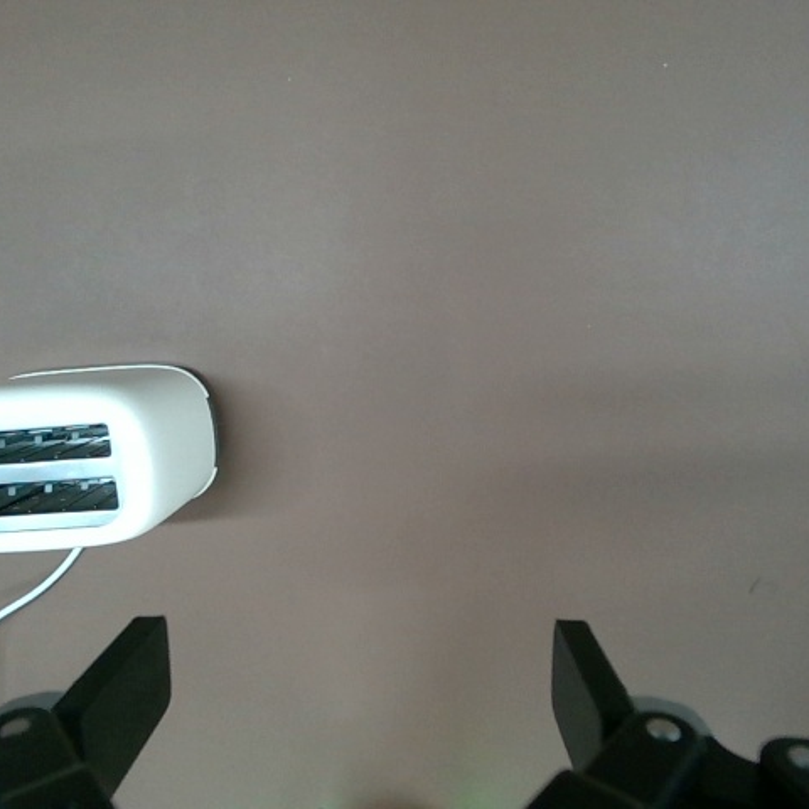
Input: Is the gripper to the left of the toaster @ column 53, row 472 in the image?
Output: Nope
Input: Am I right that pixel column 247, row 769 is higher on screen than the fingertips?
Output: Nope
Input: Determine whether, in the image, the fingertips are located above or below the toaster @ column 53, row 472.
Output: Below
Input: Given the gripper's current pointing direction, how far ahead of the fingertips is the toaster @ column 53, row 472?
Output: 351 mm
